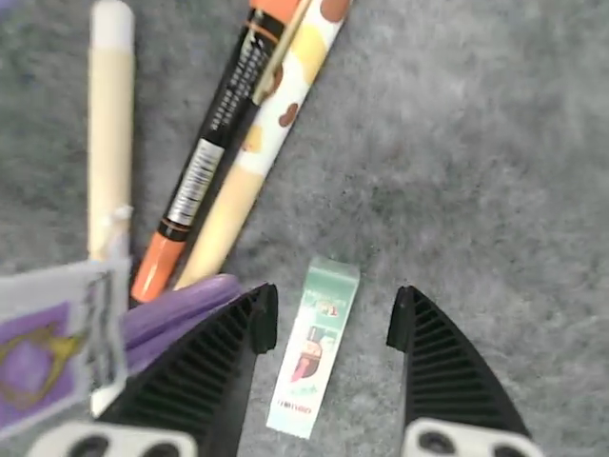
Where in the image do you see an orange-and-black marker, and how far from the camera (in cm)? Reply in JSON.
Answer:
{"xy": [214, 162], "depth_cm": 14.3}

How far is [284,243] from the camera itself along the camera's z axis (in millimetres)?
152

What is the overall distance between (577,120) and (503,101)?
2.4 centimetres

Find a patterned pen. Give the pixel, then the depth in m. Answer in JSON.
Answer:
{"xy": [271, 118], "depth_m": 0.136}

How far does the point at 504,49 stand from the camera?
138 millimetres

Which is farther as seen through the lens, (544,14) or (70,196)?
(70,196)

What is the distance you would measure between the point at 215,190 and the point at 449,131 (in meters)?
0.082

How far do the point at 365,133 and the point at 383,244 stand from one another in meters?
0.038

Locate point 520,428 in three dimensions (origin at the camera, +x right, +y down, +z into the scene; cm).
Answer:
(3.7, 3.6, 7.8)

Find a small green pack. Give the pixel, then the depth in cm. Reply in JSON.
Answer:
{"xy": [314, 357], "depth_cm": 14.8}

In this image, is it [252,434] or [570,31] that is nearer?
[570,31]

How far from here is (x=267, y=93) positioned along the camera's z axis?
0.136 meters

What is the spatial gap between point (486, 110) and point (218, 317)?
10.6cm

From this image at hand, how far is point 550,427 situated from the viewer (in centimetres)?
15.3

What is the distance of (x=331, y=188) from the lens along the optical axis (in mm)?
148

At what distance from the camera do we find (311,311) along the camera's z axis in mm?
145

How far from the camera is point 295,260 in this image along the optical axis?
6.02 inches

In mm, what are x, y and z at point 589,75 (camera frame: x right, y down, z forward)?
(88, -49, 137)

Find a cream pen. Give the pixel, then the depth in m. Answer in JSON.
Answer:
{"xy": [109, 125], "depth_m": 0.145}

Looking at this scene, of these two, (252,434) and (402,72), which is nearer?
(402,72)

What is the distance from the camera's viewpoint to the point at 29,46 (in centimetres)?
15.0
